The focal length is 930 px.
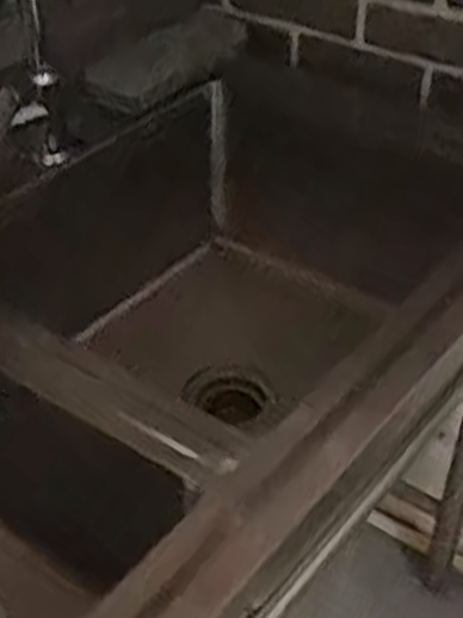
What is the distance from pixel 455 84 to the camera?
4.153 feet

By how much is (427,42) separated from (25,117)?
54.2 centimetres

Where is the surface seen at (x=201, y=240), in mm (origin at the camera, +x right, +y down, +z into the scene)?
(-45, -100, 1372)

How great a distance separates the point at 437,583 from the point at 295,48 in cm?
88.0

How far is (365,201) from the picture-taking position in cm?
139.1

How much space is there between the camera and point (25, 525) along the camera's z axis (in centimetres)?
88.3

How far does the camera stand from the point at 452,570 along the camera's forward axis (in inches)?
59.69

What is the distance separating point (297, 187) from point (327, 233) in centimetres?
8.8

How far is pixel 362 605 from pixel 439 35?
2.822 feet

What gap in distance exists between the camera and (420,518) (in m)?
1.607

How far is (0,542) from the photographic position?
37.60 inches

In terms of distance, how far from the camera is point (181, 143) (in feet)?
4.236

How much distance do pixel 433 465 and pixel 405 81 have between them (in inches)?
22.68

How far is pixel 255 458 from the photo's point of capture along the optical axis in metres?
0.683

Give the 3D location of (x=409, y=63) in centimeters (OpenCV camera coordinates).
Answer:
(23.9, -32.8, 128.1)

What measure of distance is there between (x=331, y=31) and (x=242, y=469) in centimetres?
85.5

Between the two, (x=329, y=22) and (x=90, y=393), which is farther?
(x=329, y=22)

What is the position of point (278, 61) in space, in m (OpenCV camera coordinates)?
(0.066, -0.349, 1.343)

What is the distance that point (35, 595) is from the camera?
37.37 inches

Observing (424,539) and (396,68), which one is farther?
(424,539)

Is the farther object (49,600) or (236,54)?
(236,54)

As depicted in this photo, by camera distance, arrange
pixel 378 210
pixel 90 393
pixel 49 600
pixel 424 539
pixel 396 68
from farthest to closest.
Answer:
pixel 424 539 → pixel 378 210 → pixel 396 68 → pixel 49 600 → pixel 90 393

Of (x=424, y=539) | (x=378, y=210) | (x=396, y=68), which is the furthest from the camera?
(x=424, y=539)
